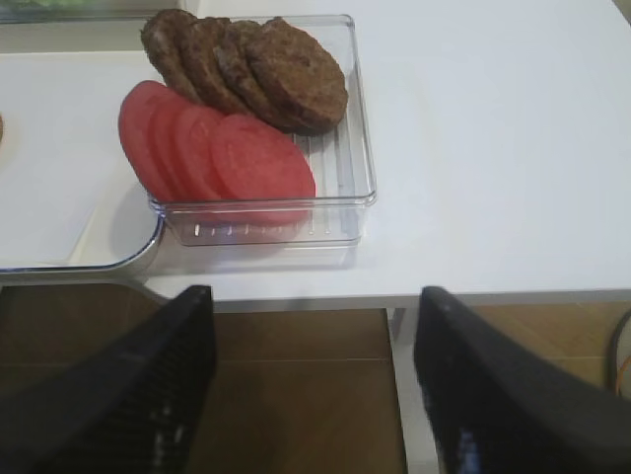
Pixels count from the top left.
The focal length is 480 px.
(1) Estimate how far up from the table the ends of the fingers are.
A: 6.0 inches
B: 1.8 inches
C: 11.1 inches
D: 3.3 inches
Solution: A
